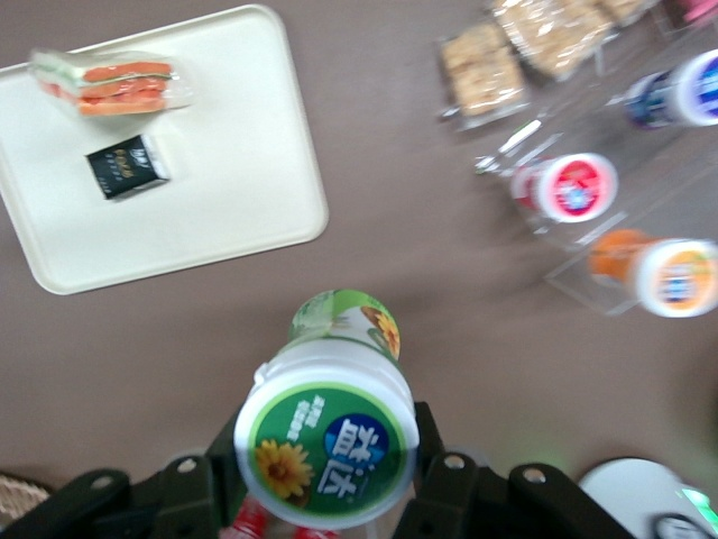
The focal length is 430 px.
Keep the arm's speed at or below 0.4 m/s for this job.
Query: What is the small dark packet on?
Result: The small dark packet is on the white tray.
Query: Of point (426, 383) and the green gum at (336, 432), is the latter farther from the camera?
Result: No
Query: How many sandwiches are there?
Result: One.
Query: In this picture, how far from the camera is point (30, 91) (inches)?
Result: It's roughly 19.7 inches from the lens.
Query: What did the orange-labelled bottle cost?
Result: Can't tell from the photo.
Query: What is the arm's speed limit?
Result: 0.4 m/s.
